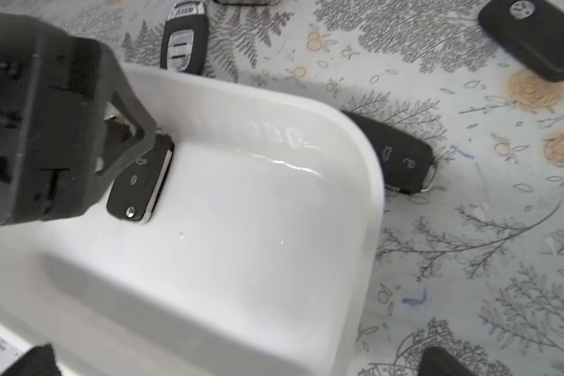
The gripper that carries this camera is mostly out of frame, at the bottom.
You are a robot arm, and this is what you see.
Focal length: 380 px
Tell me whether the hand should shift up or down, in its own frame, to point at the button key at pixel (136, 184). down
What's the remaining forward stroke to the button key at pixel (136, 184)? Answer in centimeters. 16.6
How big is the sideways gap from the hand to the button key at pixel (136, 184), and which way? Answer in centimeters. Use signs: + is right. -7.1
